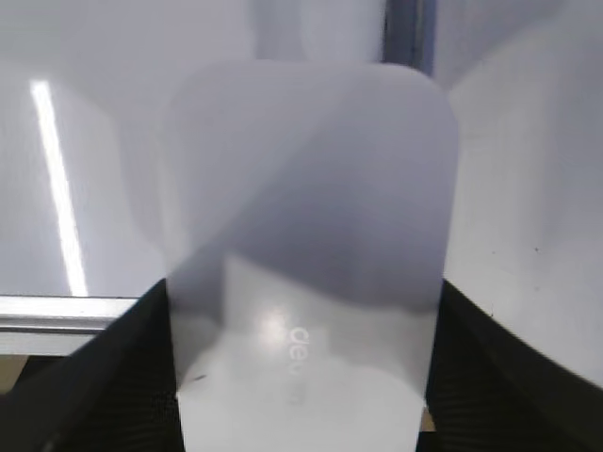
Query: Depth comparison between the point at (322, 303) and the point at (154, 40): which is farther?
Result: The point at (154, 40) is further.
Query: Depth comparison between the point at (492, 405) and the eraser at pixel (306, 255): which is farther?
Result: The eraser at pixel (306, 255) is further.
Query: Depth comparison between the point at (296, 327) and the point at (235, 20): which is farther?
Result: The point at (235, 20) is further.
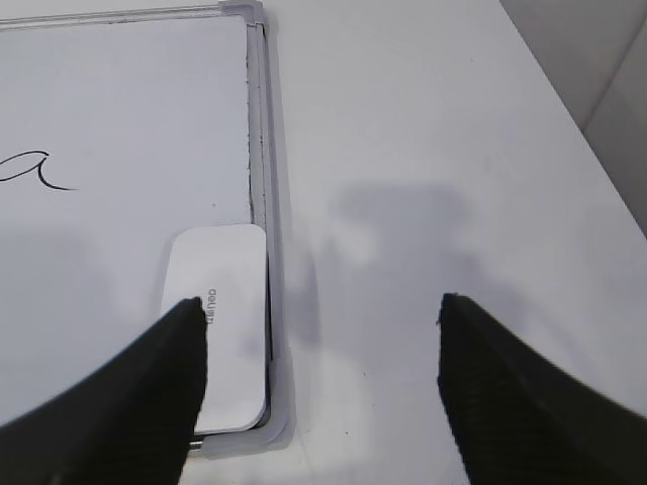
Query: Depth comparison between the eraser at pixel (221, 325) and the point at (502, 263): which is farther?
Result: The point at (502, 263) is further.
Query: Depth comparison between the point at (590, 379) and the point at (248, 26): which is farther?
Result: The point at (248, 26) is further.
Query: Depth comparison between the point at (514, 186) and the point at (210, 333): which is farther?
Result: The point at (514, 186) is further.
